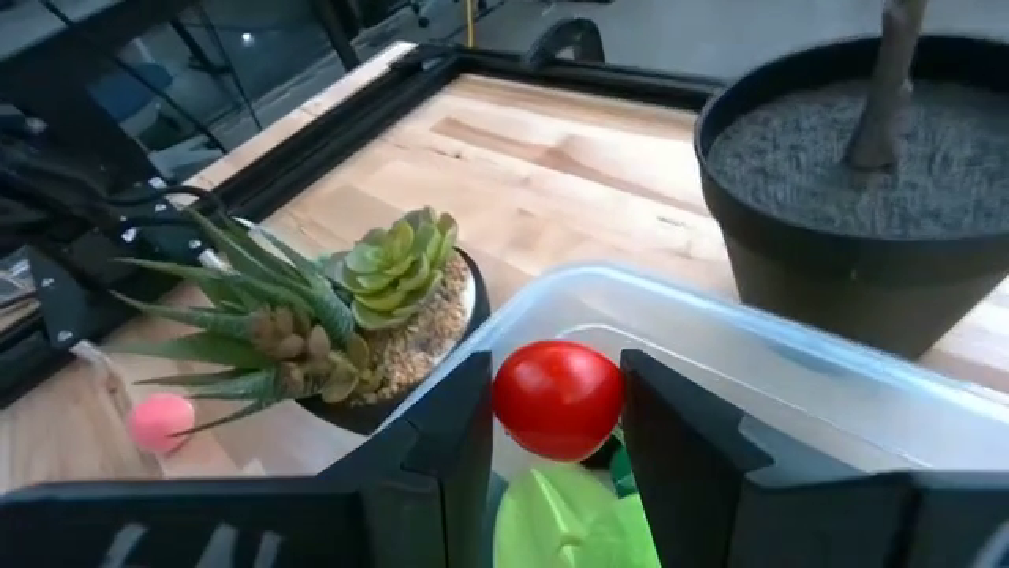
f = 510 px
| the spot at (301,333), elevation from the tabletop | 92 mm. |
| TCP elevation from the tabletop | 127 mm. |
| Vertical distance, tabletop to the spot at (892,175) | 84 mm. |
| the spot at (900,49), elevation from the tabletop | 126 mm. |
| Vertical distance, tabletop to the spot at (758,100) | 87 mm. |
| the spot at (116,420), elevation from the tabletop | 0 mm. |
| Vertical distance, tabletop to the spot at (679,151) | 0 mm. |
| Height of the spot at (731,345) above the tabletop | 74 mm. |
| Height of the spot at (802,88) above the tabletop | 85 mm. |
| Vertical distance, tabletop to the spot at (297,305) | 97 mm. |
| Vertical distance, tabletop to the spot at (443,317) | 61 mm. |
